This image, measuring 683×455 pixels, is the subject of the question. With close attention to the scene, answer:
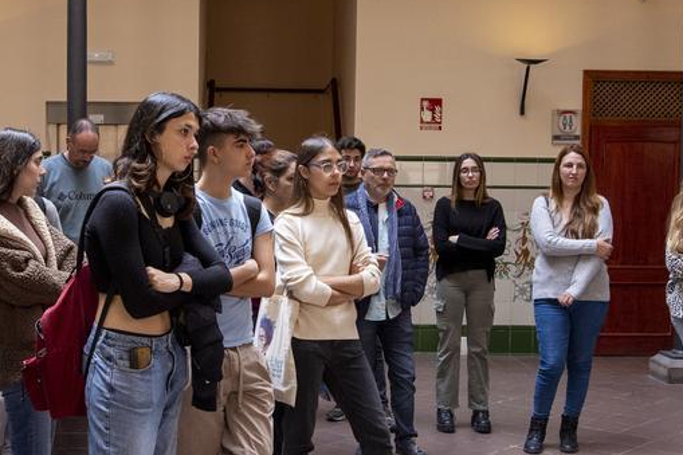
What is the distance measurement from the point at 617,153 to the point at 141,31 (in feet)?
15.0

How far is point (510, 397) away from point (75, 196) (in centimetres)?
341

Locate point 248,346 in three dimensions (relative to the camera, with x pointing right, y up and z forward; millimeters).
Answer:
(-330, -431, 4069)

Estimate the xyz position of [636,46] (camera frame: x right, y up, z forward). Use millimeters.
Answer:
(2761, 1693, 10198)

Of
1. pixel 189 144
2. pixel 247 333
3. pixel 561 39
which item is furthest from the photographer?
pixel 561 39

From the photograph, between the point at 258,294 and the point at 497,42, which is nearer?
the point at 258,294

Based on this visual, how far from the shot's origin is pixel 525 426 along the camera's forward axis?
7.20 meters

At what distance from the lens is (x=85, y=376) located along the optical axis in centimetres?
351

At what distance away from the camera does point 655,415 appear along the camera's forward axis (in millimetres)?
7633

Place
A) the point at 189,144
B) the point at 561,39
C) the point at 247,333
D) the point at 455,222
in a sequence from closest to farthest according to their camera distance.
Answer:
the point at 189,144
the point at 247,333
the point at 455,222
the point at 561,39

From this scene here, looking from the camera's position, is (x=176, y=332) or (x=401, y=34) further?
(x=401, y=34)

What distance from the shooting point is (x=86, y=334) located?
349 centimetres

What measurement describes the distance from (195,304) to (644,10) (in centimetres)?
781

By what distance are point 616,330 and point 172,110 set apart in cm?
770

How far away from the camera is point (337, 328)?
15.1ft

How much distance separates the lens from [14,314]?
4.18 m

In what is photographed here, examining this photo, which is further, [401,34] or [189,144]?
[401,34]

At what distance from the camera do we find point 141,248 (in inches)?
132

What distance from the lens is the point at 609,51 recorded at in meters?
10.2

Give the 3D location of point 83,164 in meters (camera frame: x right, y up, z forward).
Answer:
(-1.74, 0.43, 7.70)

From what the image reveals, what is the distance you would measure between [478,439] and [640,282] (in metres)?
4.05

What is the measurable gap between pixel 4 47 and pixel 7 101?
1.63ft

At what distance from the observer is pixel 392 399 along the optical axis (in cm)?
634
